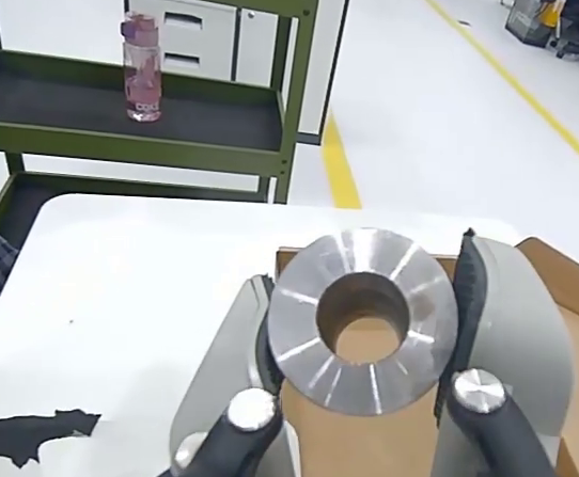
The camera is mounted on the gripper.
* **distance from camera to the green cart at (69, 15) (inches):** 111.5
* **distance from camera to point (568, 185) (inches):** 86.9
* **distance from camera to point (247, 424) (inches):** 3.4
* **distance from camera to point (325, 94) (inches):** 82.8
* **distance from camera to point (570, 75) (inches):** 147.9
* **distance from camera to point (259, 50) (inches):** 79.0
